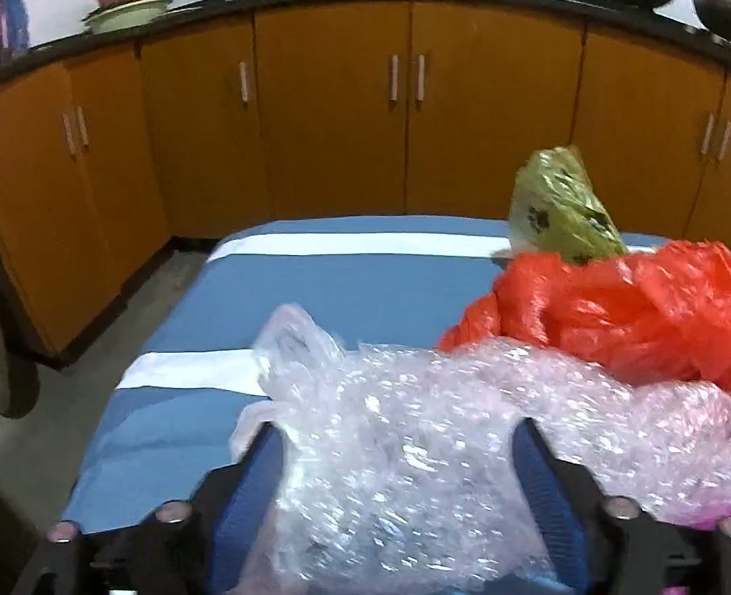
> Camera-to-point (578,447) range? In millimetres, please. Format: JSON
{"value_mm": 107}
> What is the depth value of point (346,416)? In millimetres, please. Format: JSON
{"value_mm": 122}
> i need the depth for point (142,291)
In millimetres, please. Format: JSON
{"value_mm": 1168}
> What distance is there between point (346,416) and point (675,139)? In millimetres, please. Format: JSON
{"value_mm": 1027}
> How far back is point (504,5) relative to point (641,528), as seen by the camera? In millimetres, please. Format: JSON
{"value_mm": 618}
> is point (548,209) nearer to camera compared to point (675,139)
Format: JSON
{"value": true}
